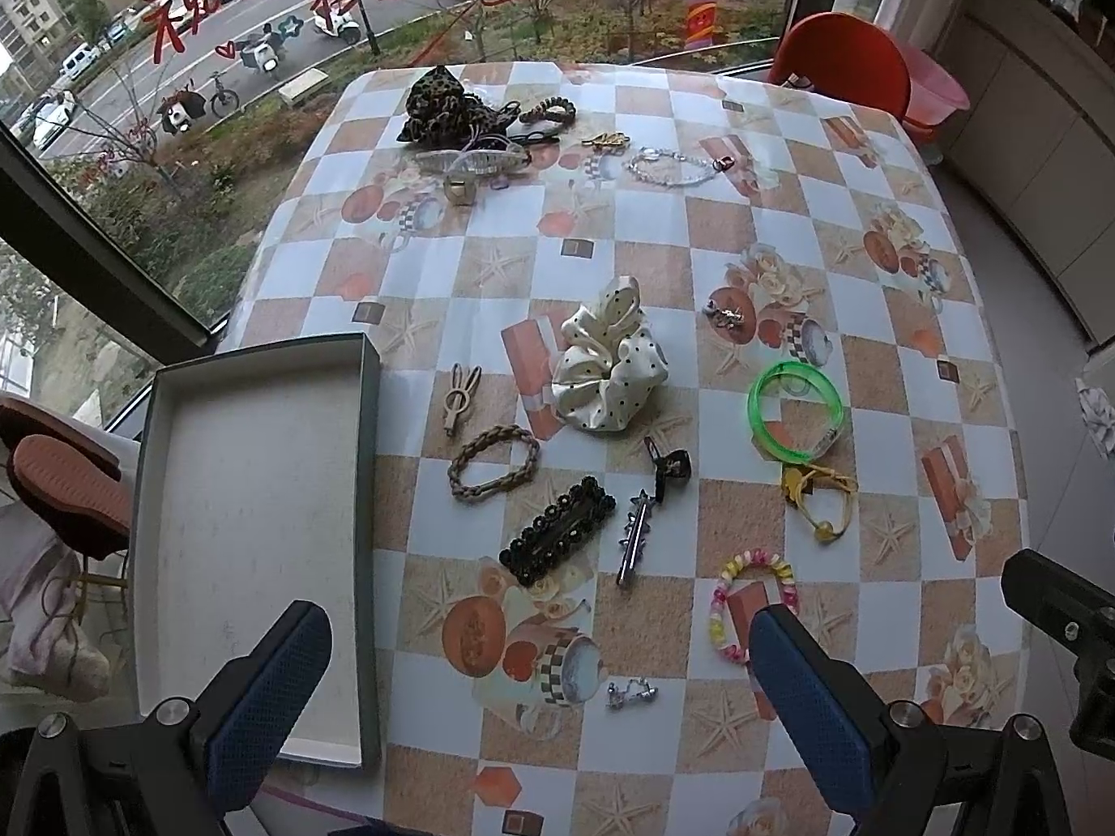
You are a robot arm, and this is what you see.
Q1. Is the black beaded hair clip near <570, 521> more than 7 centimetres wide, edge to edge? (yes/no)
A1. no

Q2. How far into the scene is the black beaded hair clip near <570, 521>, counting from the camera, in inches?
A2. Close to 12.6 inches.

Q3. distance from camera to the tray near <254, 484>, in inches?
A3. The tray near <254, 484> sits about 13.3 inches away.

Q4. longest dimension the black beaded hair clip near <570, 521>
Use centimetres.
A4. It's 7.9 centimetres long.

